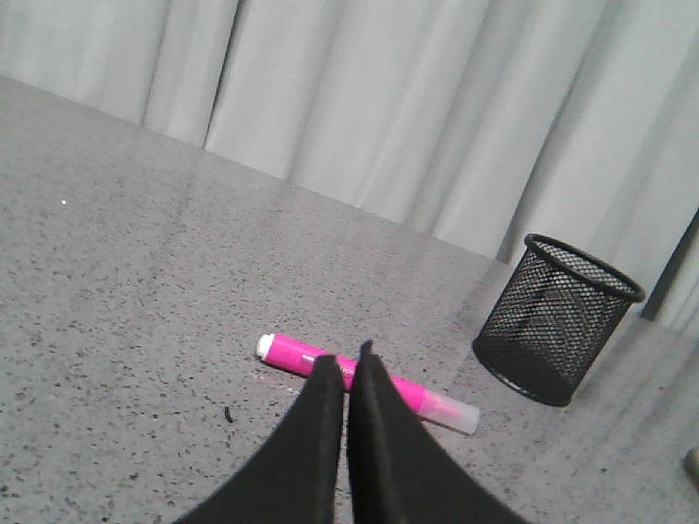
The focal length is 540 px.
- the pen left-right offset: Left: 3cm
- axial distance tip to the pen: 15cm
